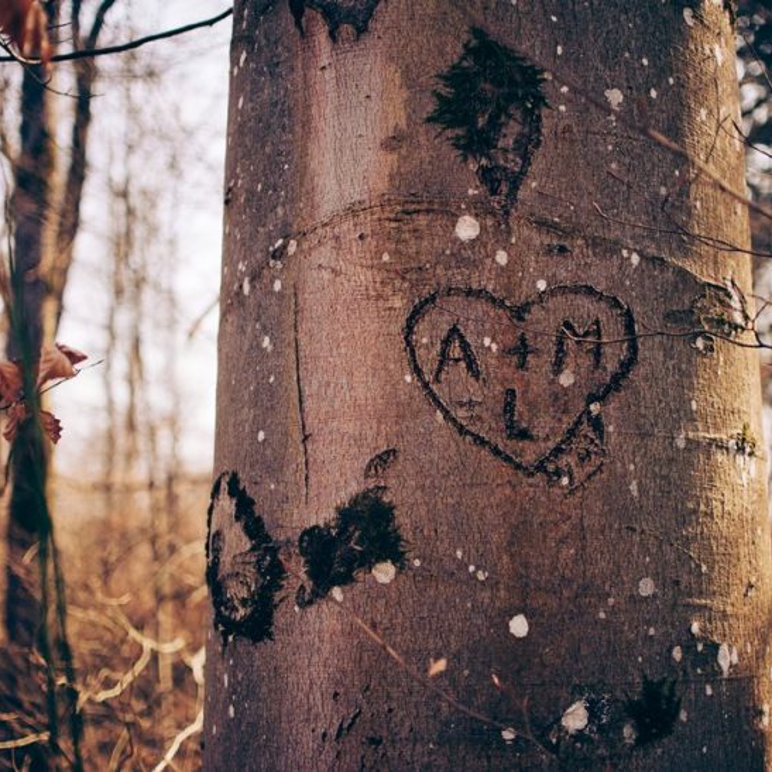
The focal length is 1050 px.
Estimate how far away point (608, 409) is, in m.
0.81
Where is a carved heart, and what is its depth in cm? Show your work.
Pixel: (524, 373)
Endpoints: (405, 333), (608, 398)
Size in the image = √((608 − 405)² + (398 − 333)²) = 213 px
Actual size ≈ 16.4 cm
Distance = focal length × actual size ÷ size in the image = 1050 × 16.4 ÷ 213 = 80.8 cm
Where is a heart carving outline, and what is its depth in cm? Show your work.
Pixel: (582, 422)
Endpoints: (424, 298), (601, 425)
Size in the image = √((601 − 424)² + (425 − 298)²) = 218 px
Actual size ≈ 16.7 cm
Distance = focal length × actual size ÷ size in the image = 1050 × 16.7 ÷ 218 = 80.4 cm
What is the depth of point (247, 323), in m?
0.90
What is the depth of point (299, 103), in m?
0.89
